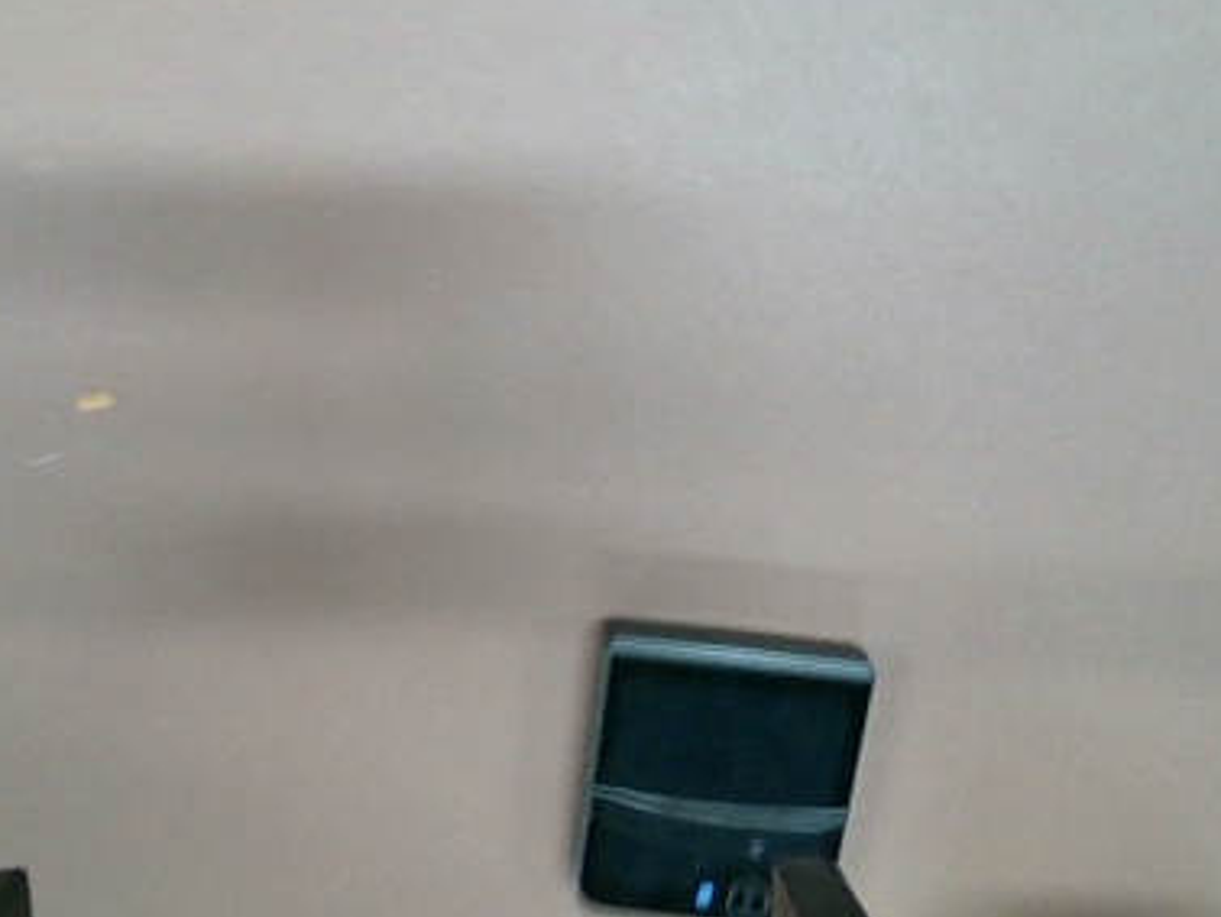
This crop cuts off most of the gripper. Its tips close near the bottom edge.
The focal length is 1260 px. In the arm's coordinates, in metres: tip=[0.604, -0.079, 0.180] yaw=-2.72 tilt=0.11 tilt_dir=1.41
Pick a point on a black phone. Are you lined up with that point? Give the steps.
Black phone: pixel (727, 730)
Going straight down, the gripper lands at: (478, 520)
Error right in the picture ≈ 0.067 m
Error up in the picture ≈ -0.056 m
Picture right, in the arm's axes = (cos(yaw), sin(yaw)) = (cos(-2.72), sin(-2.72)) = (-0.912, -0.409)
Picture up, in the arm's axes = (-sin(yaw), cos(yaw)) = (0.409, -0.912)
Move = error right × picture right + error up × picture up = 0.067 × (-0.912, -0.409) + (-0.056) × (0.409, -0.912) = (-0.084, 0.024) m
New position = tip + move = (0.604, -0.079) + (-0.084, 0.024) = (0.520, -0.055) m
Distance to move = √((-0.084)² + 0.024²) = 0.087 m
Lined up (within 0.02 m)? 0.087 ≥ 0.02, so no
